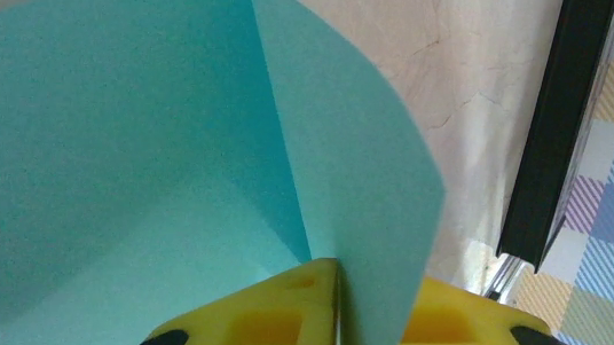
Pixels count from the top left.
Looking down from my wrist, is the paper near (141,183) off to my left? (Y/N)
Y
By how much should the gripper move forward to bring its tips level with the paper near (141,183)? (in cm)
1.0 centimetres along the approach axis.
